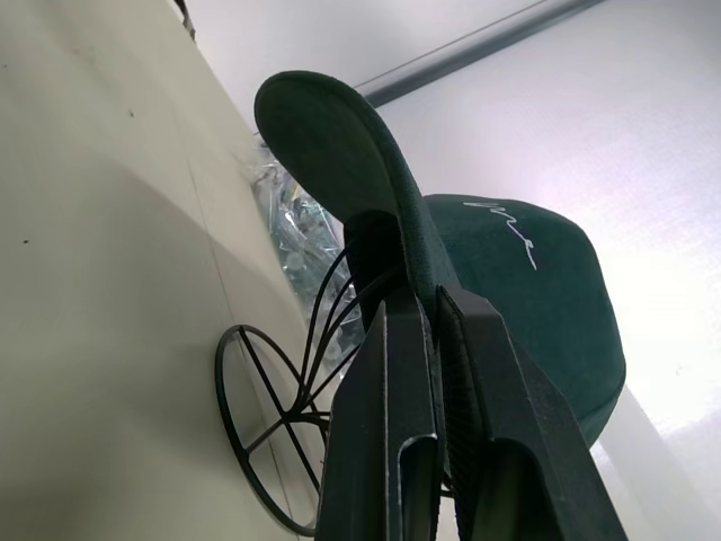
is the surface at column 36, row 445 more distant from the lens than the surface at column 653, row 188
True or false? false
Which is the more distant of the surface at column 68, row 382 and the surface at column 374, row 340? surface at column 68, row 382
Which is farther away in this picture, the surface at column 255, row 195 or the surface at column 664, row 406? surface at column 664, row 406
